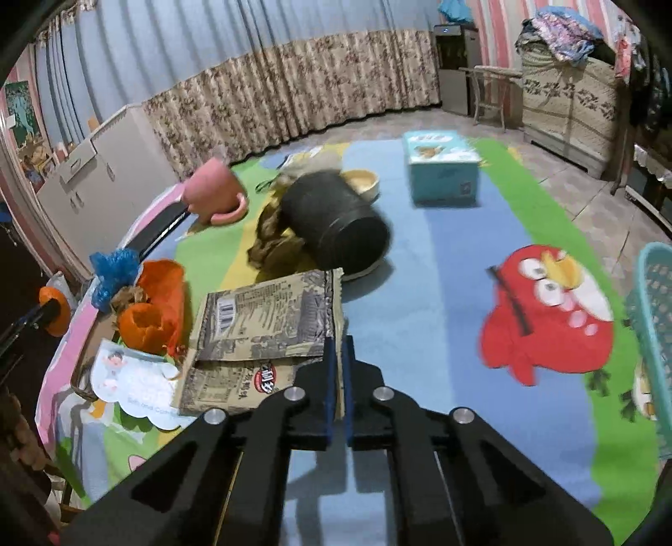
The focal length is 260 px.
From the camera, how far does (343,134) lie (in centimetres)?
203.9

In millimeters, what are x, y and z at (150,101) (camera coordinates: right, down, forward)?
(-1497, -1398, 1296)

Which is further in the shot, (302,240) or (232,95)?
(232,95)

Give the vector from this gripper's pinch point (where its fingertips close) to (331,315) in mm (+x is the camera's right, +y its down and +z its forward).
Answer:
(-4, -15, 13)

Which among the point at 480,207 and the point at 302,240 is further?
the point at 480,207

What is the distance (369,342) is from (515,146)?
2.061 meters

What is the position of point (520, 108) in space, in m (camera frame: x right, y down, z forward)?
(1.658, -1.517, 1.515)

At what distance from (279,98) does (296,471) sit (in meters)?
2.427

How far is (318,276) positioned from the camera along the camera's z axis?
16.3 cm

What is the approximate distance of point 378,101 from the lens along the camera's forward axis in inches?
85.96

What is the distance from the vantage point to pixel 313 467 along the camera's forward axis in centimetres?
11.0

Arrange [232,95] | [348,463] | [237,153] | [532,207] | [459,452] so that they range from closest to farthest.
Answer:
[459,452] → [348,463] → [532,207] → [232,95] → [237,153]

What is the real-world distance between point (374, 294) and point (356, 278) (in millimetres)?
22

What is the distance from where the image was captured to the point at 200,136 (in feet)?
5.742

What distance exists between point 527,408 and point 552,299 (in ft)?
0.288

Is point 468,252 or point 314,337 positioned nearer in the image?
point 314,337

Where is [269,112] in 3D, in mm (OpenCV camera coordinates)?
(-584, -1426, 1878)

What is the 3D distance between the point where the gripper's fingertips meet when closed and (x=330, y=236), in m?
0.071

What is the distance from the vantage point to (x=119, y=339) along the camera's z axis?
20.6 centimetres

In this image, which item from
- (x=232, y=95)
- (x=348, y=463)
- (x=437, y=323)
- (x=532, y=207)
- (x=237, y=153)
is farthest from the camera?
(x=237, y=153)

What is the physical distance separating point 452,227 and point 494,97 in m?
2.630

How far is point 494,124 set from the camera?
1.792 meters

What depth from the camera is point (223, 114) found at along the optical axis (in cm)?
172.7

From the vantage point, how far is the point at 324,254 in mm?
171

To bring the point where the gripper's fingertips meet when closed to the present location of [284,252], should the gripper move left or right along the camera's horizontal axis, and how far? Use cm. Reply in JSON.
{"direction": "left", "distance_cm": 3.9}

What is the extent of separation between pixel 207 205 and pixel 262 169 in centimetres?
14.6

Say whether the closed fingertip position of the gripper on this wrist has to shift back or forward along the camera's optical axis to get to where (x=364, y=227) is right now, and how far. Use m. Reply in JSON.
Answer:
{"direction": "forward", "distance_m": 0.039}
